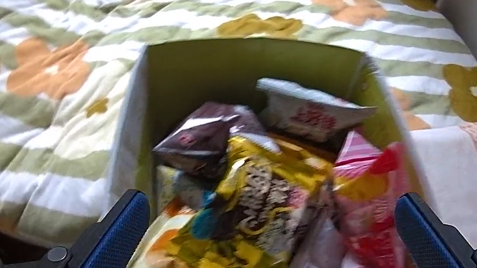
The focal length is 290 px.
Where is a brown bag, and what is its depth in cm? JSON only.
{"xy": [197, 143], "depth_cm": 24.4}
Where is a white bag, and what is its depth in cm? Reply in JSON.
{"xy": [311, 109], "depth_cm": 28.0}
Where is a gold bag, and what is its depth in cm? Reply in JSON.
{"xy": [259, 194], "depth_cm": 19.5}
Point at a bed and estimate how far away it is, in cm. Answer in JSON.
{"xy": [36, 57], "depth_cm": 57.2}
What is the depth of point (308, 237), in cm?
22.8
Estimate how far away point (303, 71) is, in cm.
33.0
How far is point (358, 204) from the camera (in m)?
0.21
